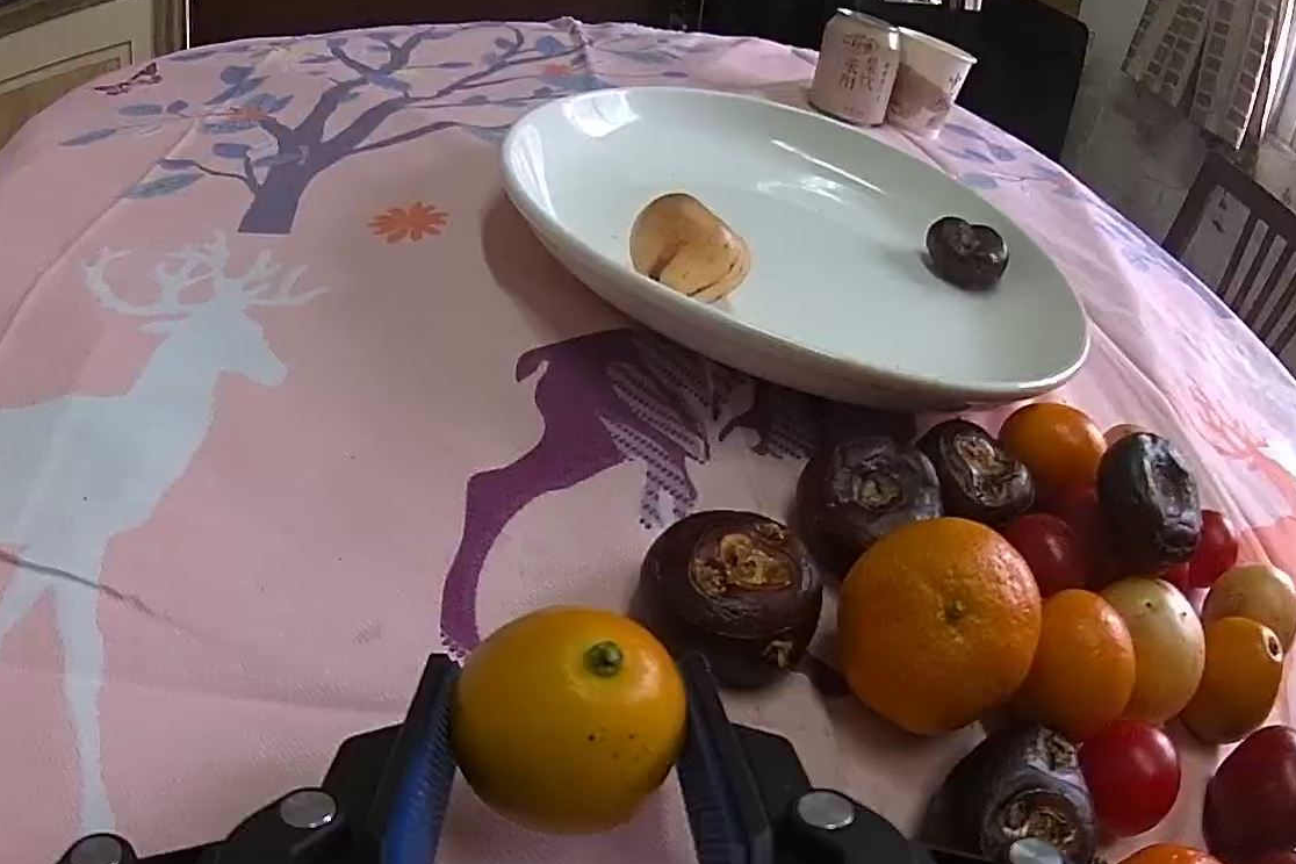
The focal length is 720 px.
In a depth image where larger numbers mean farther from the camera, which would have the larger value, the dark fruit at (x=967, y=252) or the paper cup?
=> The paper cup
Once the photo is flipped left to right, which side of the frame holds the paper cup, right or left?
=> Left
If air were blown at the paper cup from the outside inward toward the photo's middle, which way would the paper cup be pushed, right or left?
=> Left
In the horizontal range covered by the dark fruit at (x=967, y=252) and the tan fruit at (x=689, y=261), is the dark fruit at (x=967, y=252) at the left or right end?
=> Right
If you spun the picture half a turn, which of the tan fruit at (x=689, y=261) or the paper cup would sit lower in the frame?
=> The paper cup
